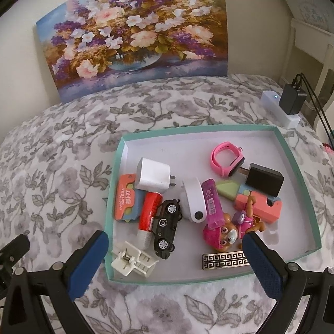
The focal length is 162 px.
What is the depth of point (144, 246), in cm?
18.9
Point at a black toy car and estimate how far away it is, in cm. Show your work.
Location: (167, 229)
Edge pixels: (158, 257), (171, 199)
Apparent size = sqrt((171 - 158)^2 + (257 - 199)^2) = 59 px
Actual size ≈ 7.1 cm
Depth = focal length * actual size / apparent size = 162 * 7.1 / 59 = 19.5 cm
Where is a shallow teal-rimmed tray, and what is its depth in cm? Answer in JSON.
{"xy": [299, 178], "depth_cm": 20.2}
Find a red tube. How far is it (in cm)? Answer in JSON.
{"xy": [149, 213], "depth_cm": 19.9}
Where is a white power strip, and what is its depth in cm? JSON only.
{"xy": [280, 110], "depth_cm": 28.3}
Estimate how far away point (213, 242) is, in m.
0.170
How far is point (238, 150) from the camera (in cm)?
24.3
